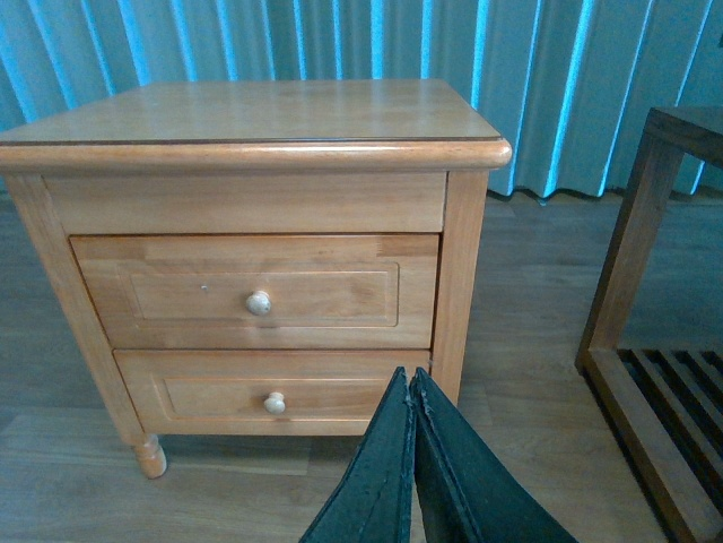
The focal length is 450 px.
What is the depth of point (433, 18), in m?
1.20
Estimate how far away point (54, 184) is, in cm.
42.1
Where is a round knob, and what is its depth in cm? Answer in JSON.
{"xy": [275, 404], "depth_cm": 53.9}
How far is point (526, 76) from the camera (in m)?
1.26
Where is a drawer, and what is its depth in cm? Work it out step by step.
Position in the image: (164, 291)
Edge pixels: (89, 291), (434, 291)
Size in the image = 434 - 89 = 345 px
Actual size ≈ 36.8 cm
Depth = focal length * actual size / size in the image = 450 * 36.8 / 345 = 48.0 cm
